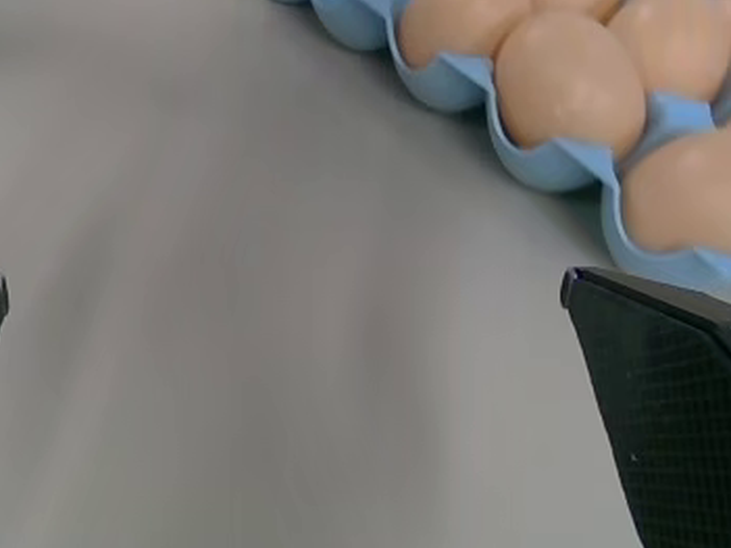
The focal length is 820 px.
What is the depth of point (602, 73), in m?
0.252
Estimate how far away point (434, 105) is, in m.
0.292
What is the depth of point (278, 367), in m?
0.206
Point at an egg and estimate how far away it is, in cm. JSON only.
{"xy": [567, 86], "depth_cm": 25.3}
